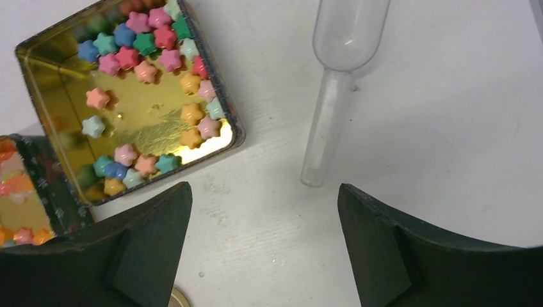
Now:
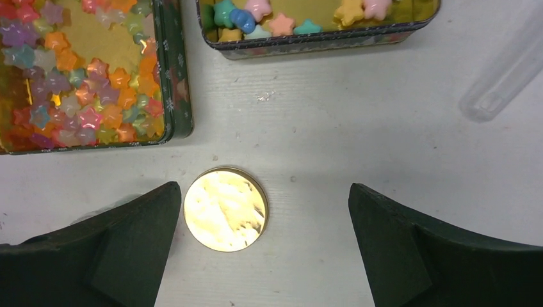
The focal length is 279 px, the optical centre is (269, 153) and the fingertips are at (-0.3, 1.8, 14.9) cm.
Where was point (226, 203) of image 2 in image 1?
out of view
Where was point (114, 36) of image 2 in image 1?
[29, 205]
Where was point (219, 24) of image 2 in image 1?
[101, 176]
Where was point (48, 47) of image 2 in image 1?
out of view
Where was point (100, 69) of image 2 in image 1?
[25, 235]
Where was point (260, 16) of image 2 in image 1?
[129, 161]
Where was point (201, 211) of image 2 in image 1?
out of view
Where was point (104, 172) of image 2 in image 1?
out of view
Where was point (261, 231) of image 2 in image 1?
out of view
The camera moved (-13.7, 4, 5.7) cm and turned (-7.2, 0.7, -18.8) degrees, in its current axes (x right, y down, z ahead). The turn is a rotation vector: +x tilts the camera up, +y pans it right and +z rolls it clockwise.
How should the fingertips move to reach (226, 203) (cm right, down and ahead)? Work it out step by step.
In image 1: out of view, so can't triangulate
Depth by eye ~ 26.5 cm
Right of the camera = (x - centre x) * depth / focal length = (226 - 269) * 26.5 / 279 = -4.1 cm
Down from the camera = (y - centre y) * depth / focal length = (203 - 153) * 26.5 / 279 = 4.7 cm
From the fingertips = (right, down, depth) - fingertips = (-4.1, 4.7, 26.5) - (-0.3, 1.8, 14.9) = (-3.8, 2.9, 11.6) cm
Would closing now pinch that exact spot? no
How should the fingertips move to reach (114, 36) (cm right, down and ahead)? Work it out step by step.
In image 1: (29, 205)
Lens distortion: small
Corrected for the turn = (29, 205) rotated by (7.2, -0.7, 18.8) degrees = (24, 89)
Disparity in x = 24 - 114 = -90 px
Pixels from centre = 24 - 269 = -245 px
Depth = (focal length * move right - pixels from centre * move ahead) / disparity = (279 * (-13.7) - (-245) * 5.7) / (-90) = (-3822.3 - (-1396.5)) / (-90) = -2425.8 / (-90) = 27.0 cm
Right of the camera ~ -15.2 cm
Down from the camera ~ -11.5 cm
From the fingertips = (right, down, depth) - fingertips = (-15.2, -11.5, 27.0) - (-0.3, 1.8, 14.9) = (-14.9, -13.3, 12.1) cm
Would closing now pinch that exact spot? no
